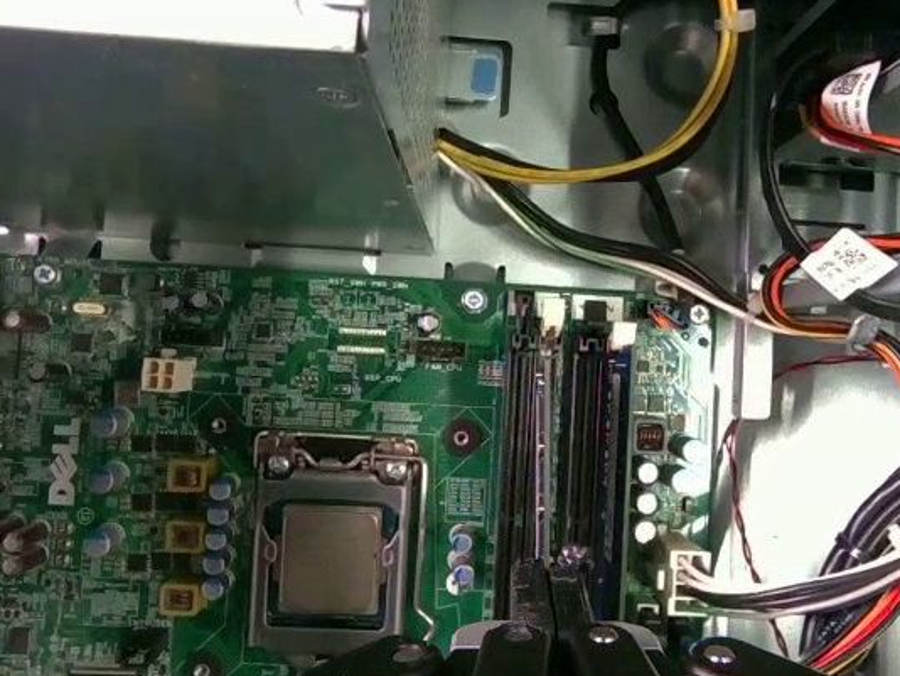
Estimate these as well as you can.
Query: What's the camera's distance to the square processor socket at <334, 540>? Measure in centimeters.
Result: Maybe 20.1 cm.
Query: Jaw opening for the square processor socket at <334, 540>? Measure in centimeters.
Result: I'd say 3.0 cm.
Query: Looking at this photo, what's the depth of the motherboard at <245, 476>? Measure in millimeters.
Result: The depth is 206 mm.
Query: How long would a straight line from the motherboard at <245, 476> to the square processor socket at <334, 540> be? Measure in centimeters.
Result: Roughly 3.4 cm in a straight line.
